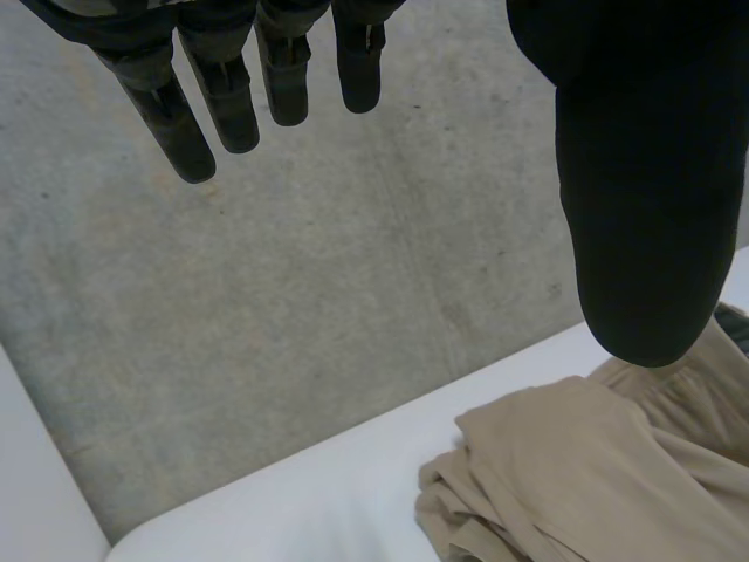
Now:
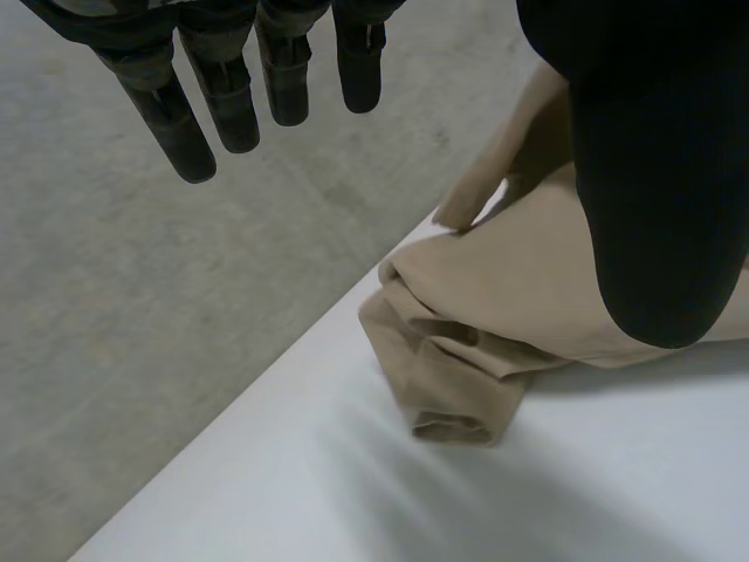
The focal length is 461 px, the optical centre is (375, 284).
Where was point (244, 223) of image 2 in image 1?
[373, 311]
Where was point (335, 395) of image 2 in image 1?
[401, 488]
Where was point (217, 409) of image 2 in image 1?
[300, 446]
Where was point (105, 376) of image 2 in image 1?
[234, 392]
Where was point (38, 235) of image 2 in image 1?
[231, 277]
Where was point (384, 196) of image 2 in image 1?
[490, 323]
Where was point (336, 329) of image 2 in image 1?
[415, 424]
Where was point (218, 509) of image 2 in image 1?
[289, 540]
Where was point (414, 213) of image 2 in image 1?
[510, 345]
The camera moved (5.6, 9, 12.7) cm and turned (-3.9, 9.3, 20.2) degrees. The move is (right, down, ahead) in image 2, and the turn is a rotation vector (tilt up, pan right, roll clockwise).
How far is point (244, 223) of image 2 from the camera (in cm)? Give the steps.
Same point in image 1: (373, 311)
Lens distortion: small
Corrected for the turn = (373, 311) rotated by (3.9, -9.3, -20.2) degrees = (303, 293)
Disparity in y = 293 − 223 = 70 px
Pixels from centre = 293 − 284 = 9 px
Depth = (focal length × move down − pixels from centre × move ahead) / disparity = (461 × 9 − 9 × 12.7) / 70 = (4149 − 114.3) / 70 = 4034.7 / 70 = 57.6 cm
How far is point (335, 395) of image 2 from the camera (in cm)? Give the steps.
Same point in image 1: (401, 488)
Lens distortion: small
Corrected for the turn = (401, 488) rotated by (3.9, -9.3, -20.2) degrees = (389, 443)
Disparity in x = 389 − 335 = 54 px
Pixels from centre = 389 − 375 = 14 px
Depth = (focal length × move right − pixels from centre × move ahead) / disparity = (461 × 5.6 − 14 × 12.7) / 54 = (2581.6 − 177.8) / 54 = 2403.8 / 54 = 44.5 cm
